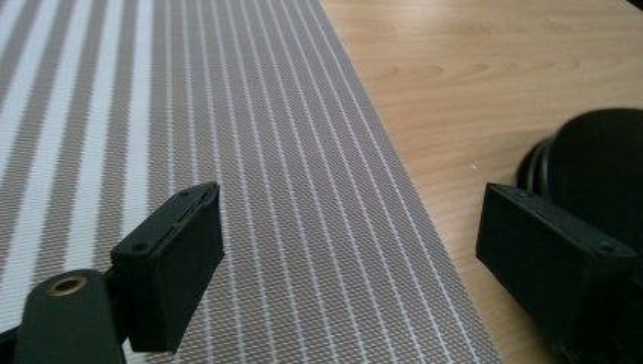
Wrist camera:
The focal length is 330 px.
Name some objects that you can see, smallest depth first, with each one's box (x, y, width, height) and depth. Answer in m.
1. black round object: [516, 109, 127, 153]; 0.187 m
2. gray striped placemat: [0, 0, 497, 362]; 0.199 m

